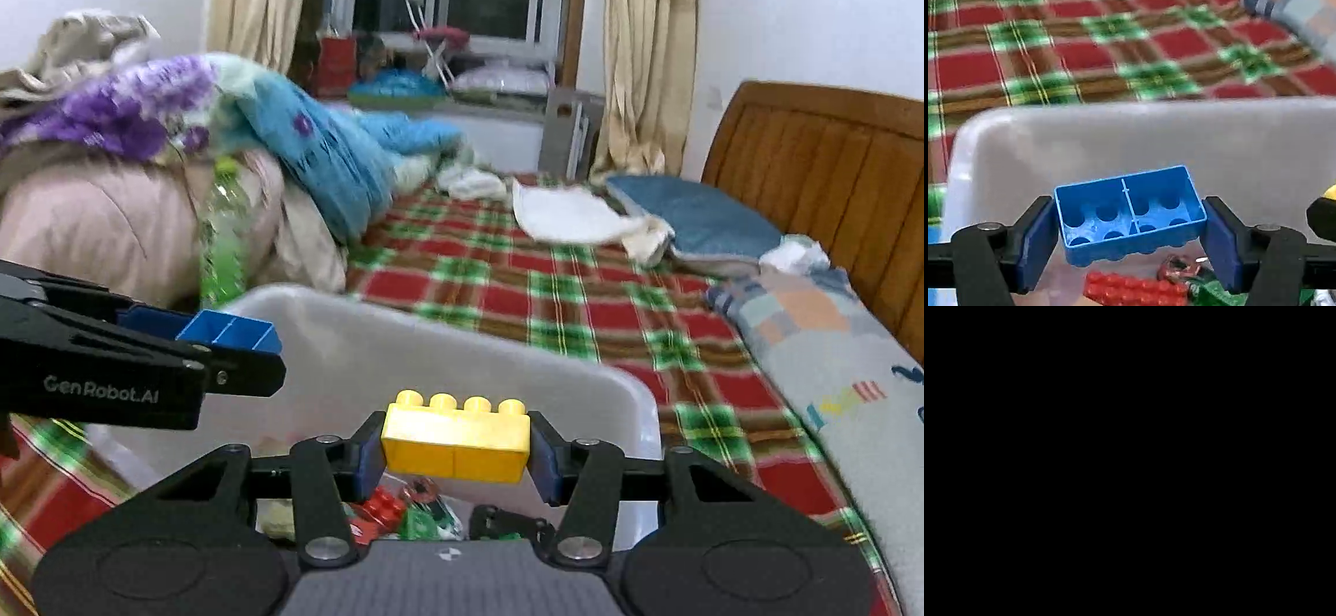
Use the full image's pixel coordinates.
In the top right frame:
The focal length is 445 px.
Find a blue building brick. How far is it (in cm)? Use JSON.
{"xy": [1128, 213], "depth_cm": 14.1}
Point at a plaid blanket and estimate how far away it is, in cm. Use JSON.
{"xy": [1068, 46], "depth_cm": 61.8}
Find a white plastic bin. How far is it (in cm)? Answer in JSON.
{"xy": [1158, 124], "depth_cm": 26.1}
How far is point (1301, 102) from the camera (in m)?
0.286
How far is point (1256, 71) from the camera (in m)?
0.608
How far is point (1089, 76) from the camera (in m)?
0.554
